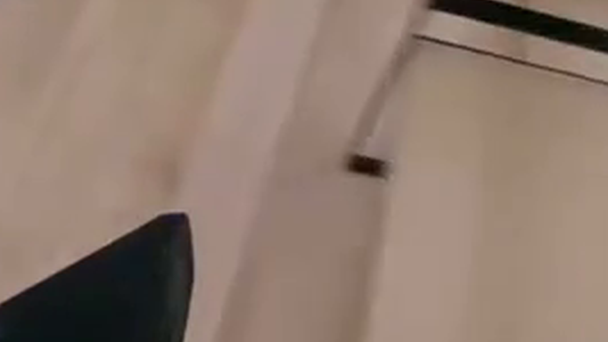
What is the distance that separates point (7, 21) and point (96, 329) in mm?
420

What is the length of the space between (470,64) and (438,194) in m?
0.06

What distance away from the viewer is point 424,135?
29.4 centimetres

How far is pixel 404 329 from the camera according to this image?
265 millimetres

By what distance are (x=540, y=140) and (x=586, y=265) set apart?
54mm

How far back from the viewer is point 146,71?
451mm

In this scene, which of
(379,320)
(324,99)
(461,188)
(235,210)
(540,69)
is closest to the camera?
(379,320)

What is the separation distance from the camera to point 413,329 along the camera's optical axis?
0.870 ft

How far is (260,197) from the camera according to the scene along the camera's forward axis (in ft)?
1.41

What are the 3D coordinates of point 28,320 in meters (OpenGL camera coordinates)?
(-0.026, -0.014, -0.074)

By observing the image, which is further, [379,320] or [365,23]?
[365,23]

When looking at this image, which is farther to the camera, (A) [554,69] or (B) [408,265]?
(A) [554,69]

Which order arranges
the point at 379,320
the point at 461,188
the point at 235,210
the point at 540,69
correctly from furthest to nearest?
the point at 235,210 → the point at 540,69 → the point at 461,188 → the point at 379,320

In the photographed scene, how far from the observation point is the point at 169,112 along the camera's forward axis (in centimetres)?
44.3

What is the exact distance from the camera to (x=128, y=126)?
437 millimetres

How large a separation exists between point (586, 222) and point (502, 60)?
0.08 meters

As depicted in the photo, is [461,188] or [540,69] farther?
[540,69]

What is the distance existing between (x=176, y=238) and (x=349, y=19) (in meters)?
0.40

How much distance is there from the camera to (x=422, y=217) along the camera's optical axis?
28.1 centimetres

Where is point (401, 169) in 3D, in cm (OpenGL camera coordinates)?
(3.9, 0.1, -28.7)

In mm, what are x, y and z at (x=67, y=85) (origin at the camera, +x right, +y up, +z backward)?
(-138, 51, -442)

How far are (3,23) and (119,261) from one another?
1.336ft

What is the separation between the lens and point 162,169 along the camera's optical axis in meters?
0.43
